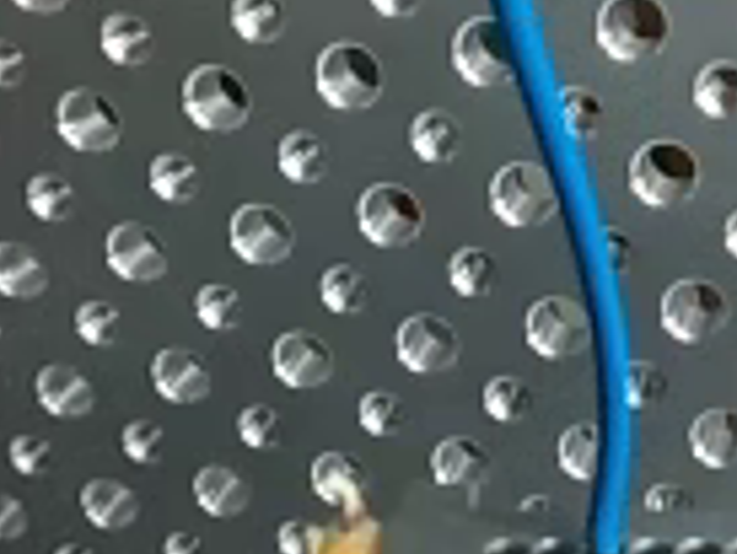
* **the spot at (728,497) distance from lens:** 9.0 inches
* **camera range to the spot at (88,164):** 9.5 inches
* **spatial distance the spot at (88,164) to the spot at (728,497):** 4.1 inches
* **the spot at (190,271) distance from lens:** 9.6 inches
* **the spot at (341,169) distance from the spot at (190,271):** 1.2 inches
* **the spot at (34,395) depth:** 10.3 inches
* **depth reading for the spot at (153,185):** 9.4 inches
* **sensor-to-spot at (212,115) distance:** 9.2 inches
